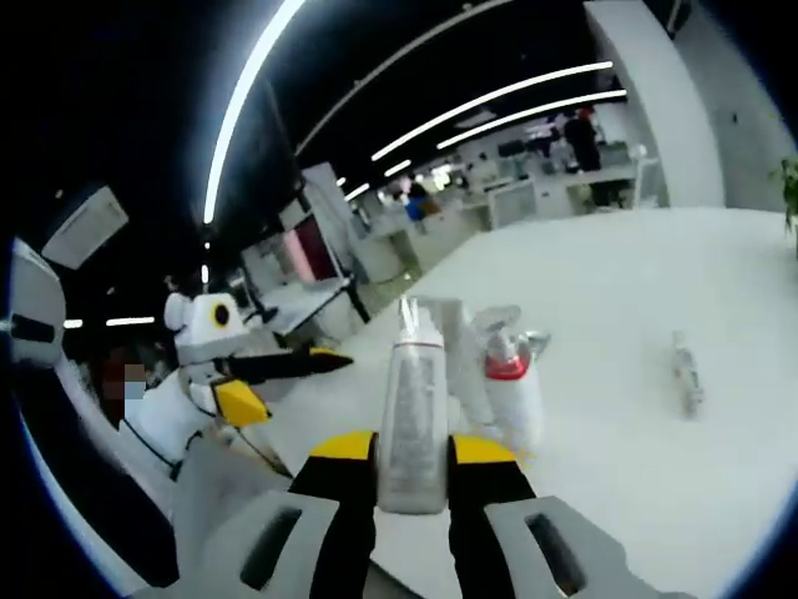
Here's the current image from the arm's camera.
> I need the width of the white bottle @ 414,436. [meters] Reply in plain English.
The true width of the white bottle @ 414,436 is 0.026 m.
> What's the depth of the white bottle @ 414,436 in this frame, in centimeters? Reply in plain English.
The camera sees the white bottle @ 414,436 at a depth of 9.5 cm.
